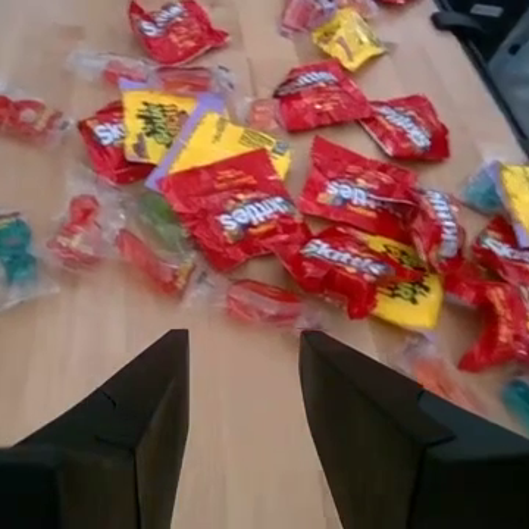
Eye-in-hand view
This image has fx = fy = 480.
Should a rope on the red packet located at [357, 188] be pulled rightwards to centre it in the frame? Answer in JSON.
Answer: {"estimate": "no"}
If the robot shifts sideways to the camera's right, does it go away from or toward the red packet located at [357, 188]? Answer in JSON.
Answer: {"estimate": "toward"}
